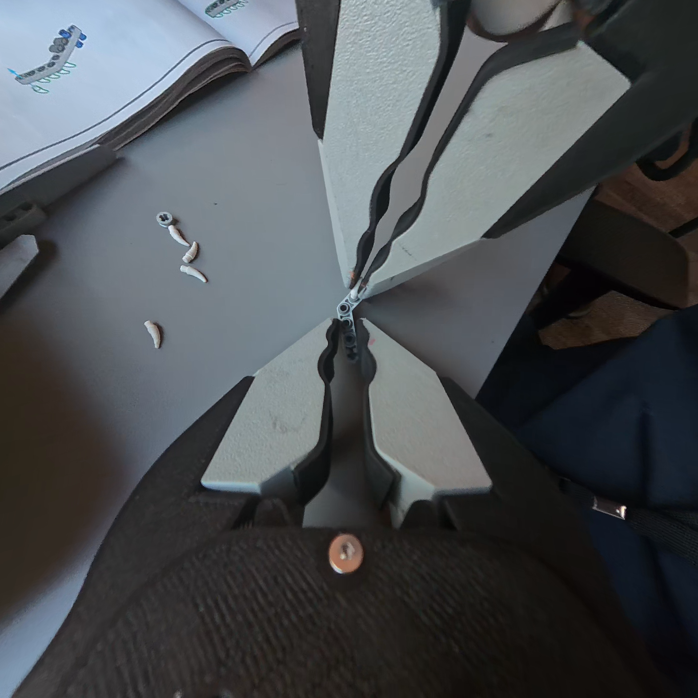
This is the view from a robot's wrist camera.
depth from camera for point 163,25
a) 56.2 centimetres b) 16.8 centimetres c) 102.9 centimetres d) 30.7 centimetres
b
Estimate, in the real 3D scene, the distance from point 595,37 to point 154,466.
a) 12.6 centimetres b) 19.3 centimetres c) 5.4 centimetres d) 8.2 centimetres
a
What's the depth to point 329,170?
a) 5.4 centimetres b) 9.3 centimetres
b
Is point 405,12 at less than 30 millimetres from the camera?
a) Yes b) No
b
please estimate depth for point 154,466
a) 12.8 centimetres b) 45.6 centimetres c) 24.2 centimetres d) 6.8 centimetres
d
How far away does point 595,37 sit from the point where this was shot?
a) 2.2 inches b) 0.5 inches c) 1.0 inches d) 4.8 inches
a
